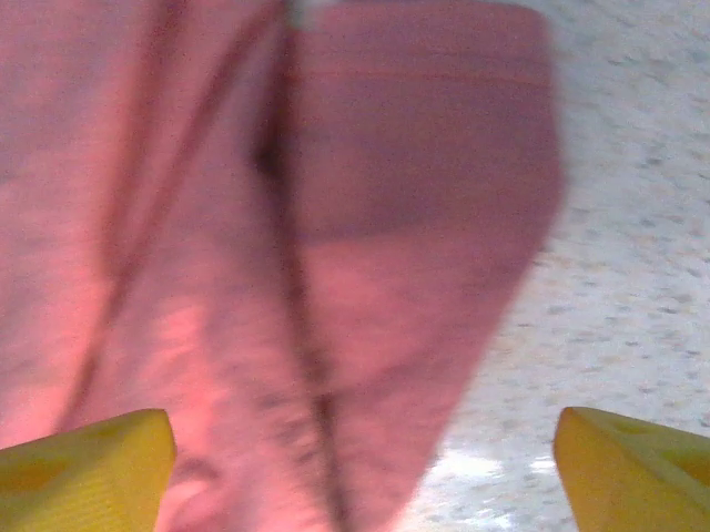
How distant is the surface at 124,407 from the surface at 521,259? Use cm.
approximately 16.0 cm
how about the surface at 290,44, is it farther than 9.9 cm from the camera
yes
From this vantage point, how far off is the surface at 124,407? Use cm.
approximately 16.9 cm
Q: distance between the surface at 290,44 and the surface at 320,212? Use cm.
approximately 6.1 cm
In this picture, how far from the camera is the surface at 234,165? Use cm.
approximately 16.0 cm
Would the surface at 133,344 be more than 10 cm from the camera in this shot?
yes
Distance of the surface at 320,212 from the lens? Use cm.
approximately 15.8 cm
